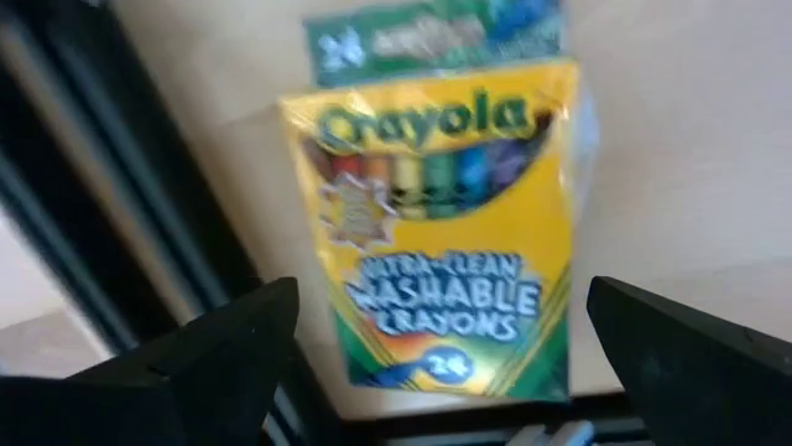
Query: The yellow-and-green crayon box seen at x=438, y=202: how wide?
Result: 7.1 cm
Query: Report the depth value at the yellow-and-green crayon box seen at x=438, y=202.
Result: 10.6 cm
